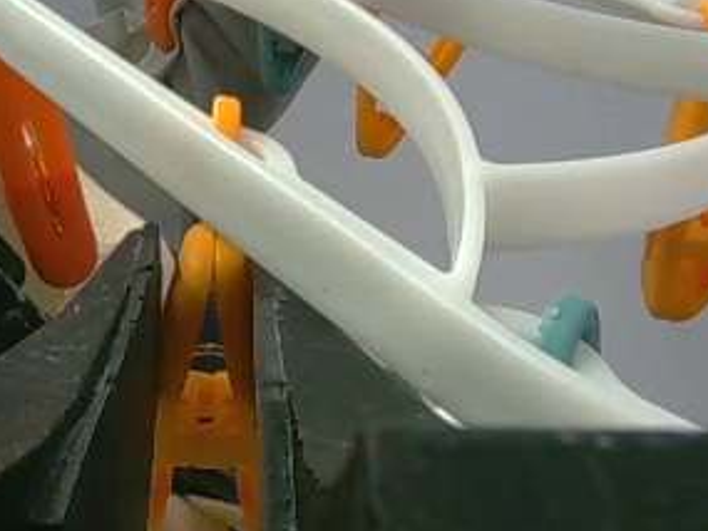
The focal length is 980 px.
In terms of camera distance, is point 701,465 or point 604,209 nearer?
point 701,465

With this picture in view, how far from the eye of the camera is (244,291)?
4.98 inches

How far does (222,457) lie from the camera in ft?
0.46

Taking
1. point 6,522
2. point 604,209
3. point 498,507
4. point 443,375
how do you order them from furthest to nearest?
1. point 604,209
2. point 443,375
3. point 6,522
4. point 498,507

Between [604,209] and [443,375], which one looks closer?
[443,375]

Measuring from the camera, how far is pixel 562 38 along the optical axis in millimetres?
170

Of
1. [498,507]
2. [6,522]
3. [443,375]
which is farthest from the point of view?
[443,375]

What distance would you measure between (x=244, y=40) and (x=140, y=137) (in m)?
0.09

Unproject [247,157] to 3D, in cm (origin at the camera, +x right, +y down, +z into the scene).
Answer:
(-1.3, -1.3, 11.7)

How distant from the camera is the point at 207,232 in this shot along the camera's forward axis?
0.13 metres

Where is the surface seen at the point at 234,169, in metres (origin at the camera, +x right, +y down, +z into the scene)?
(-0.014, -0.012, 0.117)

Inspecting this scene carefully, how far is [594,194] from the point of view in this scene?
12.9 cm

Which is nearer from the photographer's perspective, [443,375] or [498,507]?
[498,507]

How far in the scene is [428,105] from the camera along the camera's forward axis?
0.13m

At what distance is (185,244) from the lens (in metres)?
0.13

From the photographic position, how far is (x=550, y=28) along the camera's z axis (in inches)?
6.68

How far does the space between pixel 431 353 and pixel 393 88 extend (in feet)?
0.15

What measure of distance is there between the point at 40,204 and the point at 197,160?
0.187 ft

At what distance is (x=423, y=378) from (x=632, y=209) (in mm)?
47

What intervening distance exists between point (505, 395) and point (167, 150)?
51 mm

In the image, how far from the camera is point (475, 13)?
172 mm

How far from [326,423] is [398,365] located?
26 millimetres

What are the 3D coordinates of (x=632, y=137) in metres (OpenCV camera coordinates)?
(0.155, -0.073, 0.564)
